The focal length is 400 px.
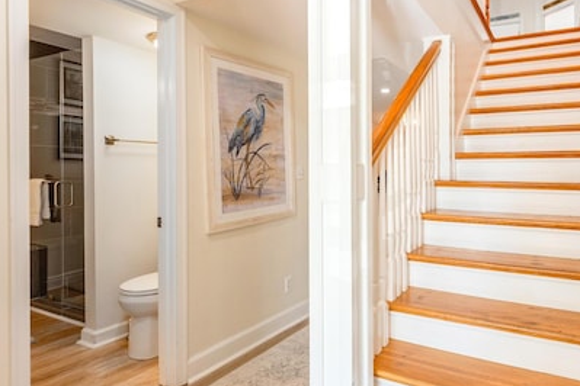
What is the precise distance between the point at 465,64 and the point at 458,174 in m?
0.91

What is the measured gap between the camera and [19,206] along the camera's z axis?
1.73m

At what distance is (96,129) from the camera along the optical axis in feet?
10.1

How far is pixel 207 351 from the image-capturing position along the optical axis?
244cm

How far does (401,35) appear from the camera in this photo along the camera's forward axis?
2.42m

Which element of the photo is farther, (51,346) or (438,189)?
(51,346)

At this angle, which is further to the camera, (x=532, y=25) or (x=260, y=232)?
(x=532, y=25)

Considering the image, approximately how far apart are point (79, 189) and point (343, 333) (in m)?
2.84

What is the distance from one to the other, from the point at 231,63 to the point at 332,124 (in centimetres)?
149

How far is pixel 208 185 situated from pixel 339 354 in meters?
1.45

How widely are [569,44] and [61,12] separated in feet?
12.7

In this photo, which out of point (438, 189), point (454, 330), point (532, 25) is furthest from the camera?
point (532, 25)

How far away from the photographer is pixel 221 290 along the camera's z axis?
2.55 metres

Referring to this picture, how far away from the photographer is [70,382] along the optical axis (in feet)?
7.97

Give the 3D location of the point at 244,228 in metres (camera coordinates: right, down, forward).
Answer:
(-0.27, 0.24, 2.72)

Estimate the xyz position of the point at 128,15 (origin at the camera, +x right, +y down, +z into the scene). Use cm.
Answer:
(-97, -110, 275)

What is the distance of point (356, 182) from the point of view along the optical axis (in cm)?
131

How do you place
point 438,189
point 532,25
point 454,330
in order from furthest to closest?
1. point 532,25
2. point 438,189
3. point 454,330

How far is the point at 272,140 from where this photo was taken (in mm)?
2897

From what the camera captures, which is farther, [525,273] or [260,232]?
[260,232]

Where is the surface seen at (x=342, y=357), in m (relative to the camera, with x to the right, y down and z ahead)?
(0.18, 0.55, 1.30)

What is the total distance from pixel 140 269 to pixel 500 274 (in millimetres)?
2684

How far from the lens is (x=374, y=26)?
7.22 ft
